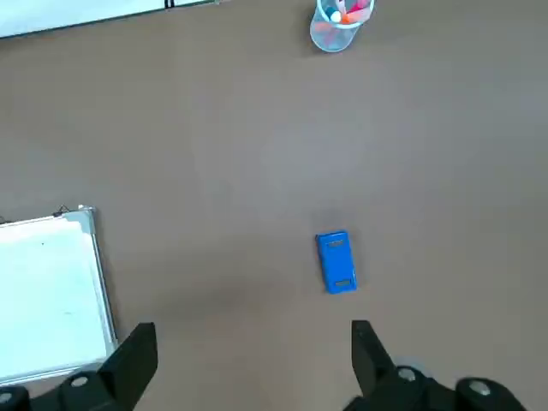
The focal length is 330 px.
How far into the scene is point <171, 360>, counting from the camera? Answer in inches. A rough figure will do.
Approximately 25 inches

depth check: point <371, 377> beyond point <132, 113>?
No

Point <445, 285> — depth? Answer in inches. A rough figure will do.
Approximately 25 inches

